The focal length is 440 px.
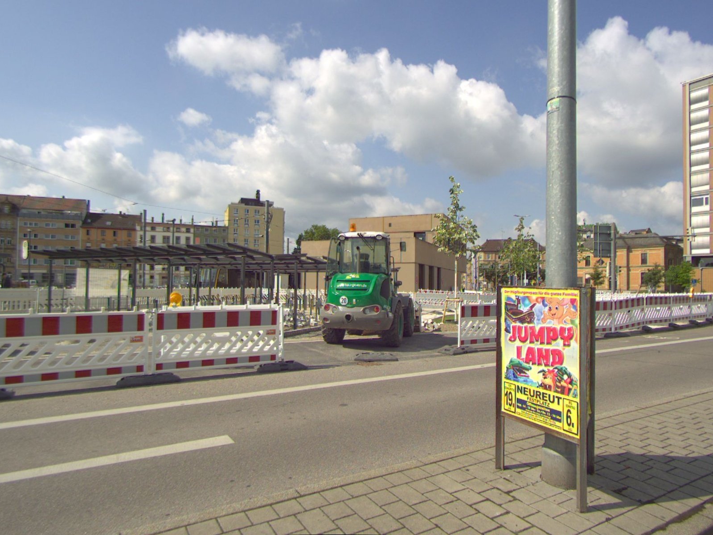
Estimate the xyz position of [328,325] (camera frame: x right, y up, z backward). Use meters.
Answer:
(-0.68, -1.34, -10.57)

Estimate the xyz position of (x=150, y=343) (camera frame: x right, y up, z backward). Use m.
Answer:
(-5.38, -1.89, -11.20)

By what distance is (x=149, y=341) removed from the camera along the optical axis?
1151 centimetres

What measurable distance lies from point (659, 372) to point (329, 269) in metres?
6.80

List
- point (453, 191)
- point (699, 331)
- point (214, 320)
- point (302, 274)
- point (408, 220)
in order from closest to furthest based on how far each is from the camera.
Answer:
point (214, 320), point (699, 331), point (453, 191), point (302, 274), point (408, 220)

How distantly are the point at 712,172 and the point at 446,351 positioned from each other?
93731 millimetres

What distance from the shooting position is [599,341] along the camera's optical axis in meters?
11.3

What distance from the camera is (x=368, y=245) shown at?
34.7ft

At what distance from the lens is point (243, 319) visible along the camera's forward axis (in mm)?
7439

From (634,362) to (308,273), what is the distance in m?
27.1

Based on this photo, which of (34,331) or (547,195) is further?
(34,331)

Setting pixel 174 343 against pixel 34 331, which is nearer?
pixel 34 331

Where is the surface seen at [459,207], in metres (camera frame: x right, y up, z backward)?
(4.35, 2.45, -18.90)

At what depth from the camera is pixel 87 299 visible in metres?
18.4

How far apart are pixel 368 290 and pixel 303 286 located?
2030 cm

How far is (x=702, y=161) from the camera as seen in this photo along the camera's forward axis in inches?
3180

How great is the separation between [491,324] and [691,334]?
42.8 feet

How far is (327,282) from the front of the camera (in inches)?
399

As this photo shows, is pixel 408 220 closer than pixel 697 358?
No

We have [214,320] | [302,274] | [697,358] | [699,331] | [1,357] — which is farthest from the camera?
[302,274]

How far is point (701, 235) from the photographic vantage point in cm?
8040

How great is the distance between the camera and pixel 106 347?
10431 millimetres

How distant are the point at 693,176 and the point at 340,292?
9566 centimetres
